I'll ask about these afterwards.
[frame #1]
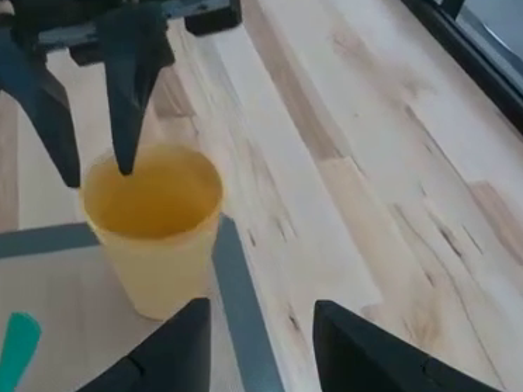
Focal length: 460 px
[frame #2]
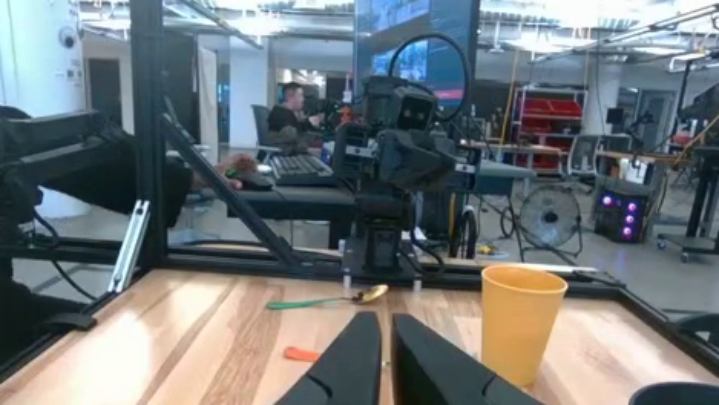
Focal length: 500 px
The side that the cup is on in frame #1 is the left.
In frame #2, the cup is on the right.
